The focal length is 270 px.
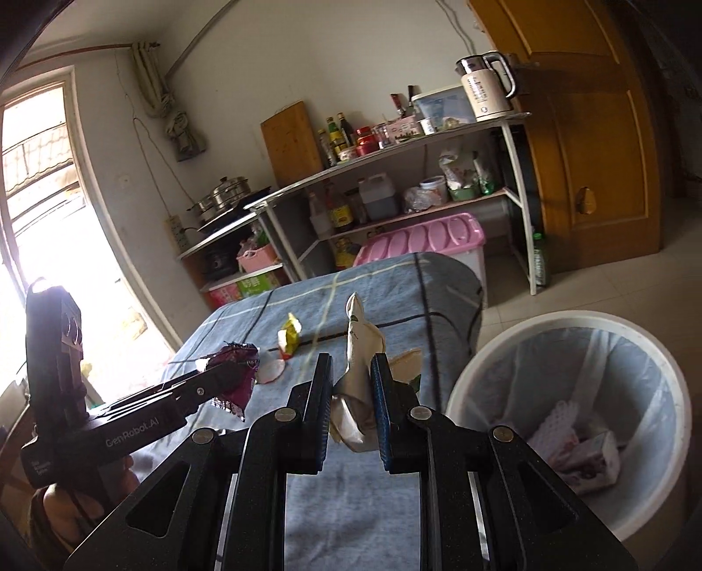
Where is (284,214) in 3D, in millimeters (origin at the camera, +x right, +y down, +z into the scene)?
(-307, -380, 1210)

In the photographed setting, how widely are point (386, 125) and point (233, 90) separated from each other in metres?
1.014

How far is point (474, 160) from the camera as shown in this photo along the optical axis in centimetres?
99.4

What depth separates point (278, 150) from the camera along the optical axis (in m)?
1.326

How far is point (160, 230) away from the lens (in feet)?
4.132

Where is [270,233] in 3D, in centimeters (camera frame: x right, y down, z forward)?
(-34.8, -27.2, 113.3)

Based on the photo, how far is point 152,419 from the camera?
0.096 metres

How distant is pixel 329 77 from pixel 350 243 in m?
0.947

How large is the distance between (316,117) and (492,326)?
132.2 centimetres

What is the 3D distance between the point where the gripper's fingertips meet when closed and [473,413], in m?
0.157

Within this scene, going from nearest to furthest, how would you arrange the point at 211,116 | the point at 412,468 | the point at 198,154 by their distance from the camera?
the point at 412,468 < the point at 211,116 < the point at 198,154

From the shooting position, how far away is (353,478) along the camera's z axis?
0.602 ft

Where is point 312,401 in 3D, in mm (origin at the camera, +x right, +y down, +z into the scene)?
(-12, 36, 85)

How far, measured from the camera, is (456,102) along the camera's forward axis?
0.833 m

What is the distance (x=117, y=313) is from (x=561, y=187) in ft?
12.804

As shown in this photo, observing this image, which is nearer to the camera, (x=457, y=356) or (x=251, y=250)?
(x=457, y=356)

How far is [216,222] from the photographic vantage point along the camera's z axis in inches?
47.22

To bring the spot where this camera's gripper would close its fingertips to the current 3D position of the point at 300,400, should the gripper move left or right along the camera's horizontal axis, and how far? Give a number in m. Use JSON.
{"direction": "left", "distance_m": 0.018}

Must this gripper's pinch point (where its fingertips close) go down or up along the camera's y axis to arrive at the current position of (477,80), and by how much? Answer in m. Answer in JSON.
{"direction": "up", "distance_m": 0.725}

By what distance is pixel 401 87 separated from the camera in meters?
1.021

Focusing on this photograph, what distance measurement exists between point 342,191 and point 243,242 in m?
0.572

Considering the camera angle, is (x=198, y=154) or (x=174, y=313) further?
(x=198, y=154)

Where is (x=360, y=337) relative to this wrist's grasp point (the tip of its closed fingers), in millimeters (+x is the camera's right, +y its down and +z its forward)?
(4, -16, 0)

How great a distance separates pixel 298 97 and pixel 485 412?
1578 millimetres

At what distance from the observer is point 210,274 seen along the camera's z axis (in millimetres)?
1494

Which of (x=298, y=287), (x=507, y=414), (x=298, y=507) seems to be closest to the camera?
(x=298, y=507)

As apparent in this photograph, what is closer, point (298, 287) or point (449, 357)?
point (449, 357)
